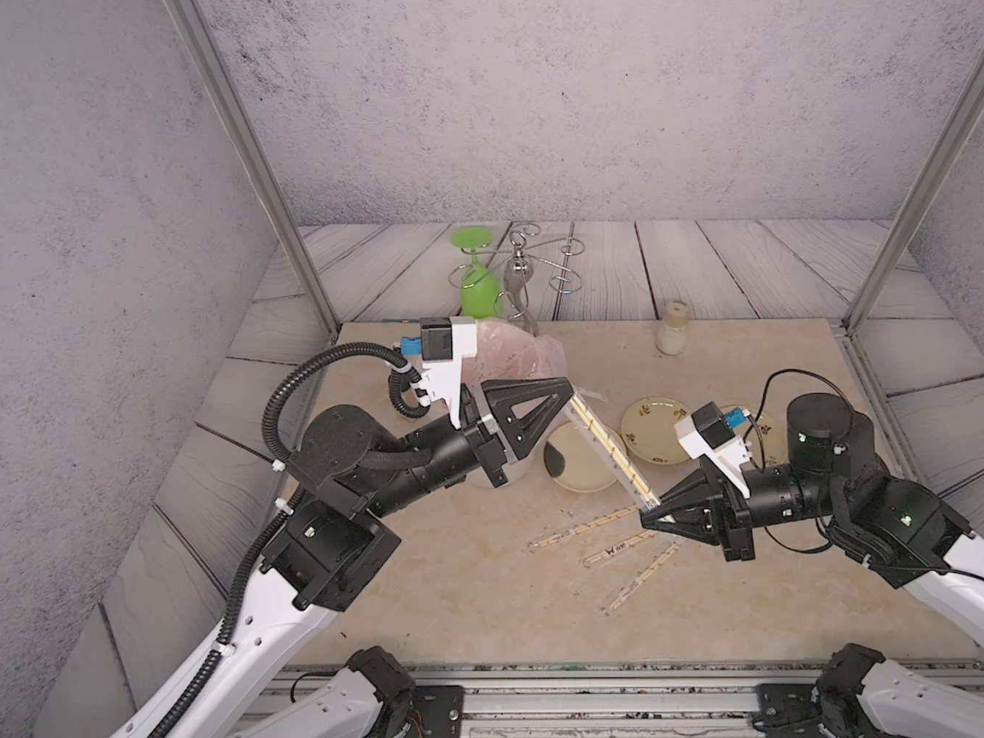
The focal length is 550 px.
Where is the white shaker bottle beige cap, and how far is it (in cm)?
(672, 337), 116.6 cm
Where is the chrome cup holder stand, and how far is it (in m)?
(521, 257), 0.924 m
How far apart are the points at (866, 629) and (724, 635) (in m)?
0.214
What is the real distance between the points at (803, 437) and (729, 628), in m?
0.465
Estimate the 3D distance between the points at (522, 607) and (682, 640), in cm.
24.3
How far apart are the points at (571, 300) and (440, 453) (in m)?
0.797
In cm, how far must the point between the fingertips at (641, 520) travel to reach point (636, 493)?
3.3
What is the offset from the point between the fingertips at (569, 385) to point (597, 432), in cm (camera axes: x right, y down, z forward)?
2.7, 4.5, 1.6
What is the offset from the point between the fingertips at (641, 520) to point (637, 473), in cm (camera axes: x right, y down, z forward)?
-0.7, -5.3, -2.2
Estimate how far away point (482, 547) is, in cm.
90.8
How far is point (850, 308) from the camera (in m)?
1.239
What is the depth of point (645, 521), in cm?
56.3
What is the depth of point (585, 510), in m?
0.947
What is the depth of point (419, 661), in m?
0.798
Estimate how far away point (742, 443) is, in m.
0.529
